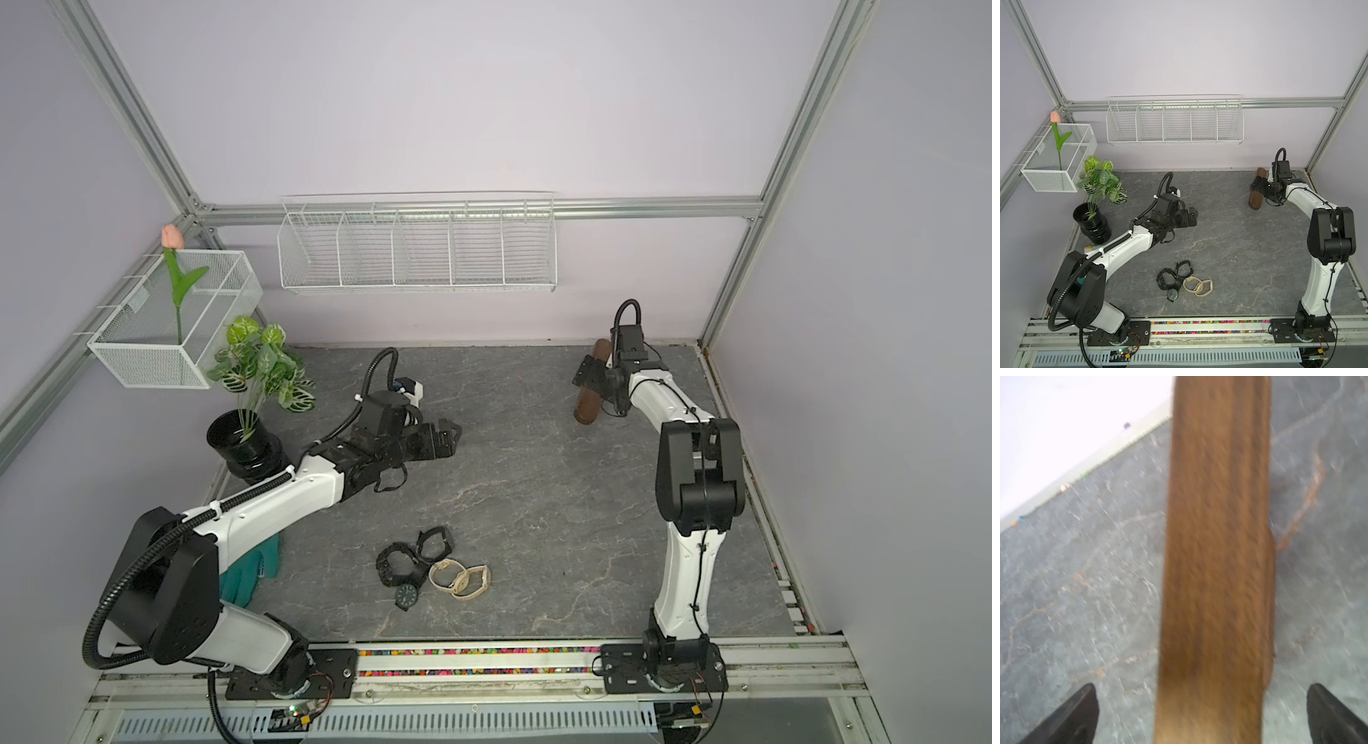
Input: What's the hand-relative offset to the bar at (x=1215, y=584)?
1) 5 mm right, 40 mm down and 21 mm forward 2) 5 mm right, 40 mm up and 21 mm forward
Output: 2
